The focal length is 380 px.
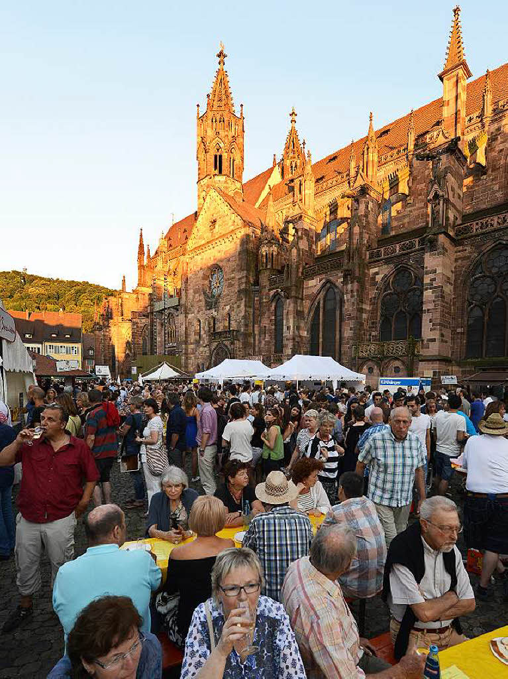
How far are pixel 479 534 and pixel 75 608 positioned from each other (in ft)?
14.0

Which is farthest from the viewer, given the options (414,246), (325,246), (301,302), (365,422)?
(325,246)

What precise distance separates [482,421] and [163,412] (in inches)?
321

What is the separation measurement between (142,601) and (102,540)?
0.45 metres

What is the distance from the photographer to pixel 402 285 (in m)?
19.7

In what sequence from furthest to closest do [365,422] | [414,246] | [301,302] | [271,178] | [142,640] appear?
[271,178], [301,302], [414,246], [365,422], [142,640]

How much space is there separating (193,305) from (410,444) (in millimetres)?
31819

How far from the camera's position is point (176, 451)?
32.7ft

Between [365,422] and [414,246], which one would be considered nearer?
[365,422]

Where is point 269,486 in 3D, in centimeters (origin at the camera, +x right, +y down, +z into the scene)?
(14, 126, 329)

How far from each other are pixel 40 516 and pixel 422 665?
11.0 feet

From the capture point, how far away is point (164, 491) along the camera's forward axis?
3889 millimetres

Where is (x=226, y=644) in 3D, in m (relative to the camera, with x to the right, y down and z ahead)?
(-0.12, 1.32, 1.67)

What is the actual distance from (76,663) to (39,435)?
2.55 m

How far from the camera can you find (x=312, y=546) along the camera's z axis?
228cm

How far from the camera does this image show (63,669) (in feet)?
5.17

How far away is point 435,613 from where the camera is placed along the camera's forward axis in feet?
8.43

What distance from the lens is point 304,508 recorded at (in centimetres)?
426

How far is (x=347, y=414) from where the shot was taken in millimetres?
8742

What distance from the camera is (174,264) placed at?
5225cm

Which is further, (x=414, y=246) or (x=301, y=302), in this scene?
(x=301, y=302)

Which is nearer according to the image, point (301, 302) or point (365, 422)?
point (365, 422)

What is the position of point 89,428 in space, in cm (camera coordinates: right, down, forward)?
(-263, 142, 615)
